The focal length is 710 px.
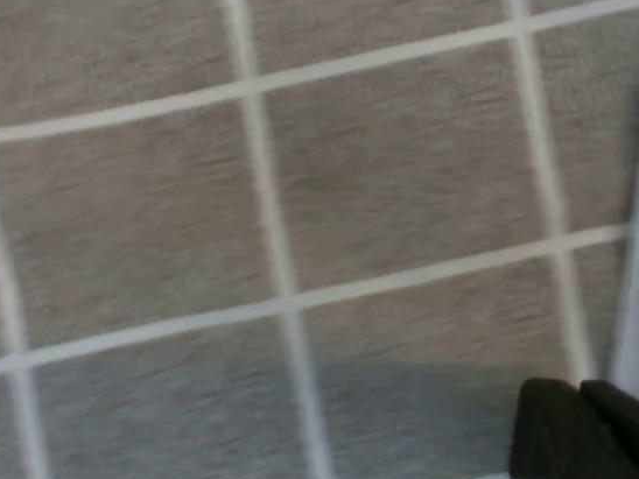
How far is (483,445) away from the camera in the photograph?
0.142 m

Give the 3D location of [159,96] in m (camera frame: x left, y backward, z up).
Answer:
(0.033, -0.146, 0.029)

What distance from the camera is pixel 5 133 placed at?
0.145 meters

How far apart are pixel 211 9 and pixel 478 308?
0.082 metres

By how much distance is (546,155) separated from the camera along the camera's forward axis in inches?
5.79

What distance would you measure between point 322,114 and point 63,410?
0.262 feet

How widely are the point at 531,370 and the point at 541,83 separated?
0.192ft

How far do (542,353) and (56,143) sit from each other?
0.353ft

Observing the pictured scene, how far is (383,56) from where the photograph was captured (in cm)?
14.8

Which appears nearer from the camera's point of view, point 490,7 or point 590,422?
point 590,422

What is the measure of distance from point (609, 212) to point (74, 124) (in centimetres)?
11.0

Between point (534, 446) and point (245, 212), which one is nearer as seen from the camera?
point (534, 446)

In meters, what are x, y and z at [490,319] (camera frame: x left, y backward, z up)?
(-0.035, -0.144, -0.016)

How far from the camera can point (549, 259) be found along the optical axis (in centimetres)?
14.5

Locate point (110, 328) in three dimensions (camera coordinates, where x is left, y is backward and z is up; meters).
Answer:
(0.042, -0.142, -0.018)

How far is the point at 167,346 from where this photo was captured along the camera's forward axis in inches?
5.60

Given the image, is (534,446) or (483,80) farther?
(483,80)

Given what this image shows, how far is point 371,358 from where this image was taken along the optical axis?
0.469 feet

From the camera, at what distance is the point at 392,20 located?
0.149 meters

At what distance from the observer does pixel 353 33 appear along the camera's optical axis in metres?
0.148

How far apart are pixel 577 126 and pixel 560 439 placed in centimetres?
7.7
